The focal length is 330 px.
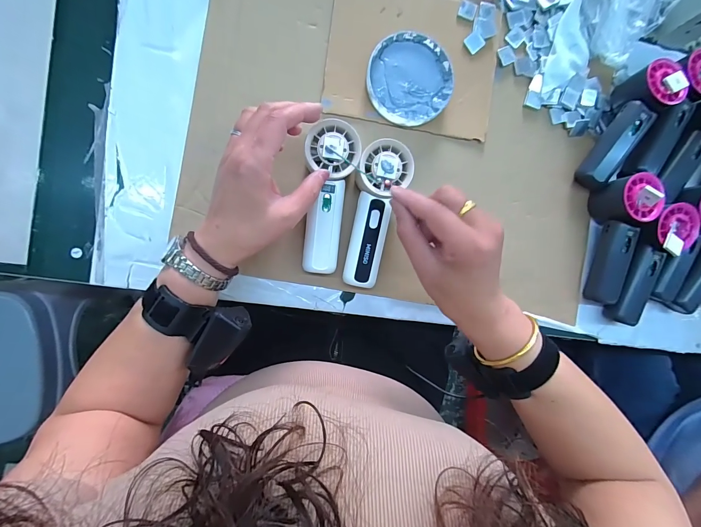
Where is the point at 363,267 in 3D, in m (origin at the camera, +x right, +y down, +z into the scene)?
(0.014, 0.004, 0.362)

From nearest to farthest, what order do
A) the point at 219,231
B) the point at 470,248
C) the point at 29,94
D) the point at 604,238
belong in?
1. the point at 470,248
2. the point at 219,231
3. the point at 29,94
4. the point at 604,238

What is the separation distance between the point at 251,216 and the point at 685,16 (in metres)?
0.584

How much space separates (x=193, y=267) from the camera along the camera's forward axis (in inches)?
11.20

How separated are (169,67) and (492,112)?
38.0 cm

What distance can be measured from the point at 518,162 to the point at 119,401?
19.66 inches

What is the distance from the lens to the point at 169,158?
1.189 feet

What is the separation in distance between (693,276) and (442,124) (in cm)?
38.0

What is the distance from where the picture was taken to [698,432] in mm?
564

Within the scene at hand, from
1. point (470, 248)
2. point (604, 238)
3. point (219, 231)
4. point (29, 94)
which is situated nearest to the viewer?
point (470, 248)

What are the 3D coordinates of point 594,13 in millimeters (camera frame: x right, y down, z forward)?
(297, -305, 404)

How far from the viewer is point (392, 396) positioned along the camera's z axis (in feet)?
1.130

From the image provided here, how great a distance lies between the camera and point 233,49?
0.370 meters

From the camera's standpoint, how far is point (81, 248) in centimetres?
35.3

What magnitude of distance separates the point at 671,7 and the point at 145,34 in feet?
2.104

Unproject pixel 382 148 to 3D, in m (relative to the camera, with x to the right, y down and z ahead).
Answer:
(0.033, -0.122, 0.350)

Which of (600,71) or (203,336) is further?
(600,71)

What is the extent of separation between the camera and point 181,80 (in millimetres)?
363

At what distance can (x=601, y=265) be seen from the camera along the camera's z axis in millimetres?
418

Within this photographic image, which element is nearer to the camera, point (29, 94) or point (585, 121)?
point (29, 94)

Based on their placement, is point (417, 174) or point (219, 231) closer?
point (219, 231)

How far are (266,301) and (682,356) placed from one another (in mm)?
859

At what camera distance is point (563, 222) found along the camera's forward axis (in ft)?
1.435
